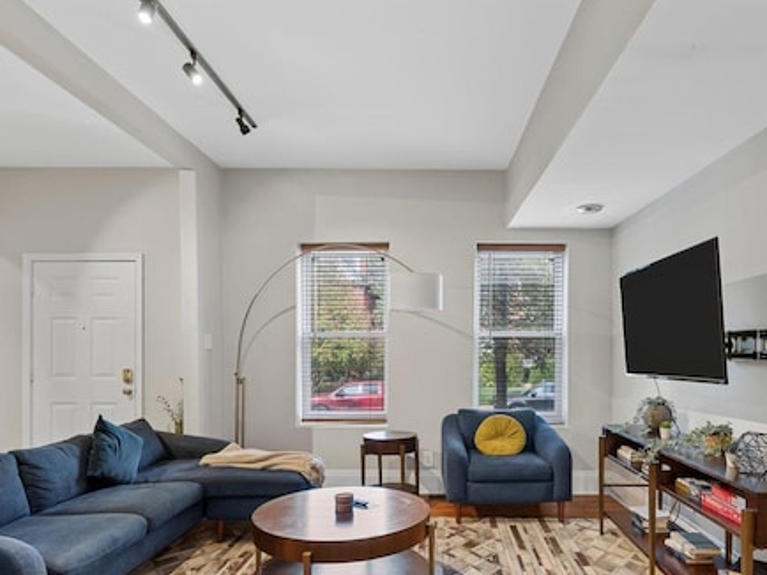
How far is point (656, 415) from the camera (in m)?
3.176
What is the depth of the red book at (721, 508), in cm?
212.9
